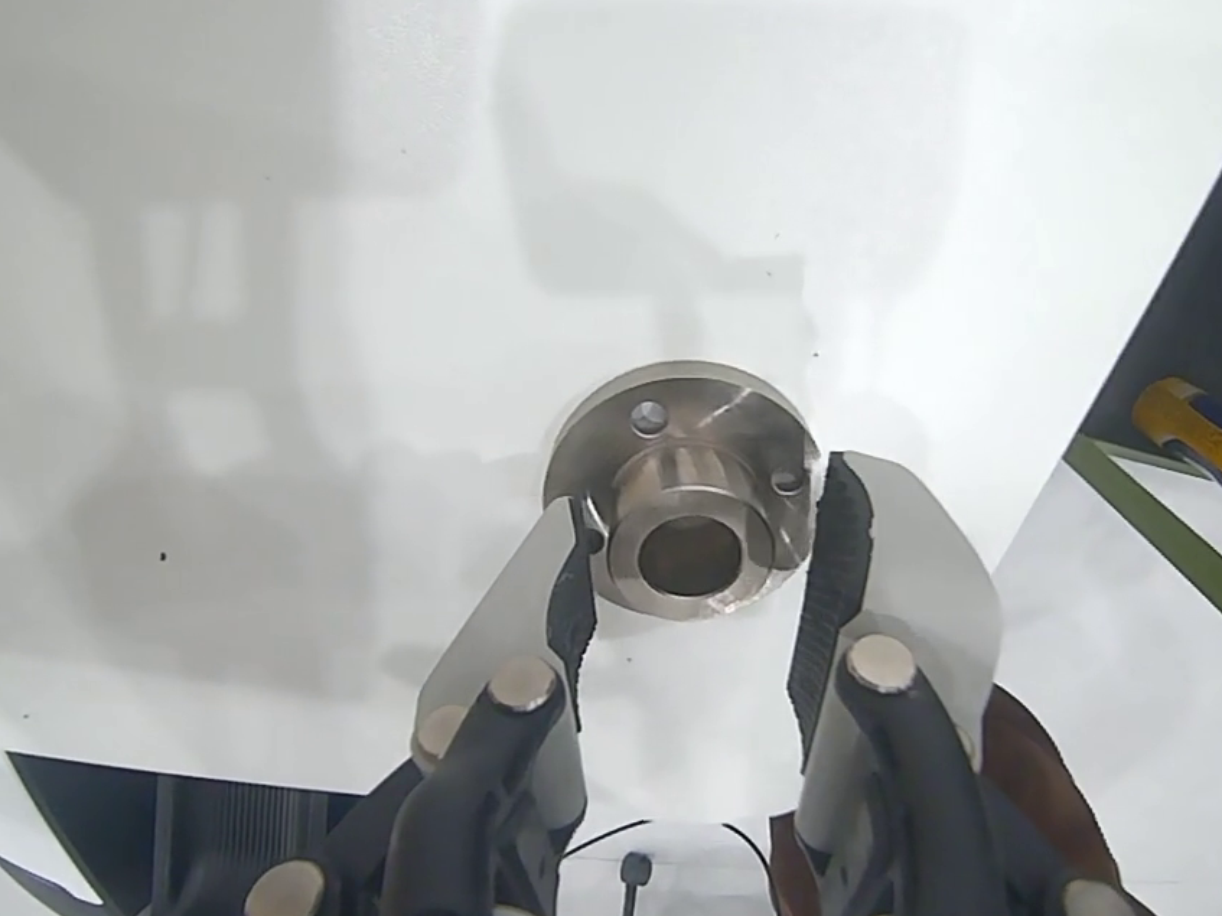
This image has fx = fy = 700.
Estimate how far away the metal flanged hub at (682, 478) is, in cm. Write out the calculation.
Physical span ~ 4.6 cm
Endpoints: (623, 377), (753, 598)
Span in the image = sqrt((753 - 623)**2 + (598 - 377)**2) = 256 px
Depth = focal length * physical span / span in the image = 700 * 4.6 / 256 = 12.6 cm
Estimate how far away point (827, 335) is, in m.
0.126
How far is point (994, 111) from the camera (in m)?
0.106
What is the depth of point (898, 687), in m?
0.078
